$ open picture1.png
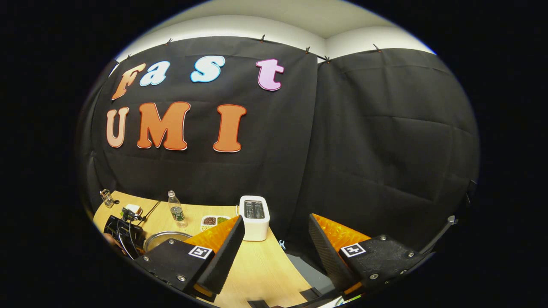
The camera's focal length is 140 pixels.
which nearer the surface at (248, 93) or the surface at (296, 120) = surface at (248, 93)
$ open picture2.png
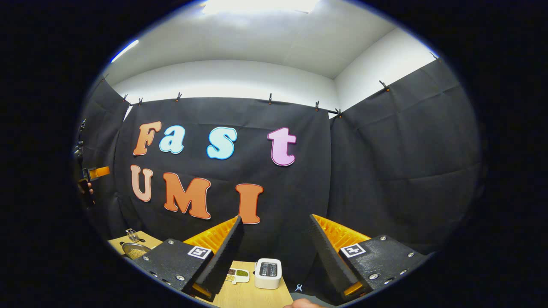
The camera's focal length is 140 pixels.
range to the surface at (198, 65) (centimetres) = 134.6
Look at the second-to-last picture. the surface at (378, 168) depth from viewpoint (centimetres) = 49.4
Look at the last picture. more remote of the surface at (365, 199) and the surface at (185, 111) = surface at (185, 111)
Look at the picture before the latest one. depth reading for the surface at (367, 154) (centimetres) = 55.3
